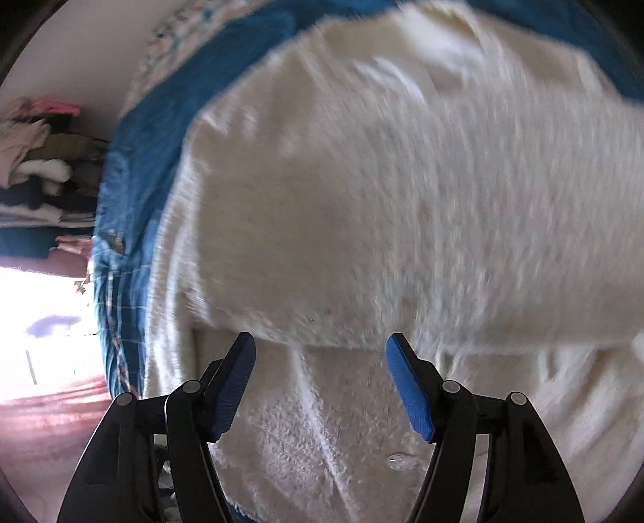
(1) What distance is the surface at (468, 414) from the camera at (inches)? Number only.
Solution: 2.1
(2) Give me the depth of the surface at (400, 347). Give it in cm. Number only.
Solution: 9.4
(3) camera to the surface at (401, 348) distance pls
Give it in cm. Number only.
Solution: 9.3
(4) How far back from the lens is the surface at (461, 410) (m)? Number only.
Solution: 0.055
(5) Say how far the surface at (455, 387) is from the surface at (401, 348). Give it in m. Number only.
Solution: 0.030
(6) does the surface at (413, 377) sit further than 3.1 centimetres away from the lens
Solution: yep
